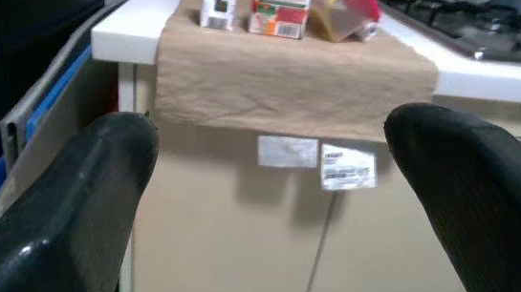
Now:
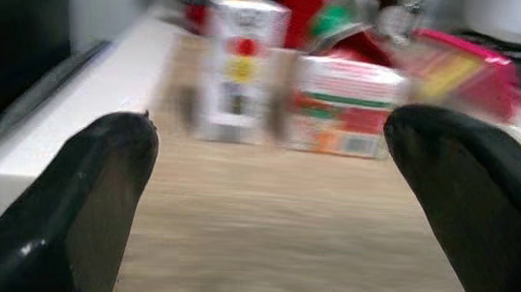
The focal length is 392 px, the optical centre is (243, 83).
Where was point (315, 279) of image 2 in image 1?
[261, 90]
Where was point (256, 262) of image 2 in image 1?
[230, 79]
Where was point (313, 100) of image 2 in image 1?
[264, 3]
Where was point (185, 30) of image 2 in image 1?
out of view
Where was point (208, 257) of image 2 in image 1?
[206, 75]
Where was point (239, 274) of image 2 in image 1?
[221, 85]
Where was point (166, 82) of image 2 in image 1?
[181, 6]
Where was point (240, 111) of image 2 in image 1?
[224, 10]
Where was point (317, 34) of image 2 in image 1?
out of view
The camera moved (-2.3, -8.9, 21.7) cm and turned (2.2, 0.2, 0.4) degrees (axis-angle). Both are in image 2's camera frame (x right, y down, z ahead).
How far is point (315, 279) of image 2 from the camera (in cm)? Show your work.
Same point in image 1: (261, 90)
Lens distortion: small
Without the rotation = (261, 90) rotated by (-2.2, -0.2, -0.4) degrees = (260, 105)
Shift in y = 105 − 279 = -174 px
Pixels from centre = 105 − 83 = 22 px
Depth = (focal length × move down − pixels from centre × move ahead) / shift = (392 × (-8.9) − 22 × 21.7) / (-174) = (-3488.8 − 477.4) / (-174) = -3966.2 / (-174) = 22.8 cm
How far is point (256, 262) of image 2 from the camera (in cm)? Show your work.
Same point in image 1: (230, 79)
Lens distortion: small
Without the rotation = (230, 79) rotated by (-2.2, -0.2, -0.4) degrees = (229, 94)
Shift in y = 94 − 262 = -168 px
Pixels from centre = 94 − 83 = 11 px
Depth = (focal length × move down − pixels from centre × move ahead) / shift = (392 × (-8.9) − 11 × 21.7) / (-168) = (-3488.8 − 238.7) / (-168) = -3727.5 / (-168) = 22.2 cm
